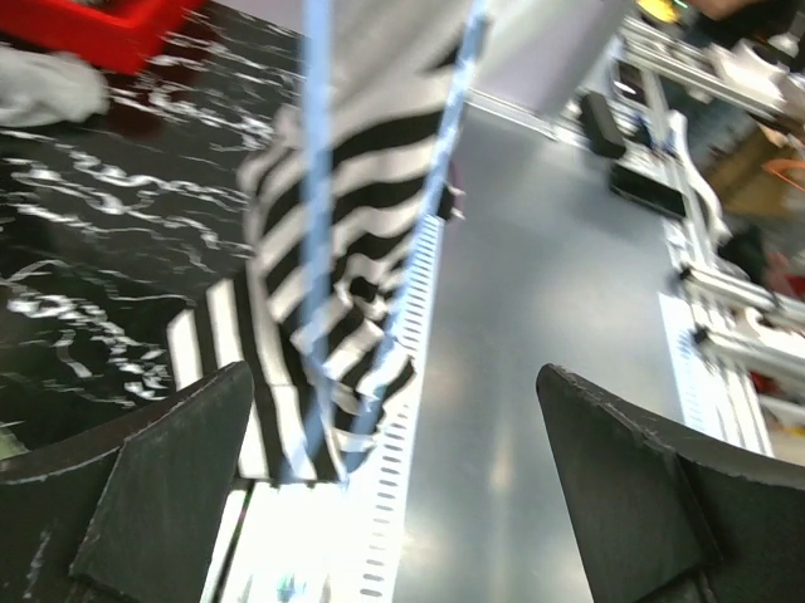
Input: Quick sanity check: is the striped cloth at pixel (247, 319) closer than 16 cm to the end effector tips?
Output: nope
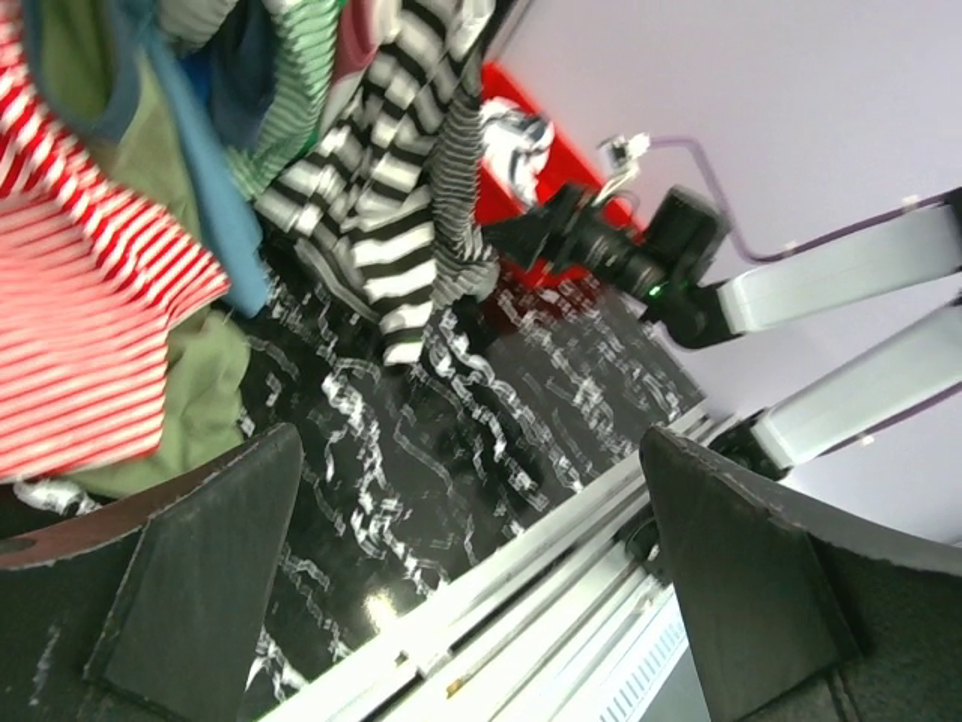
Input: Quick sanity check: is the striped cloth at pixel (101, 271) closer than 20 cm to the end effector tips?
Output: nope
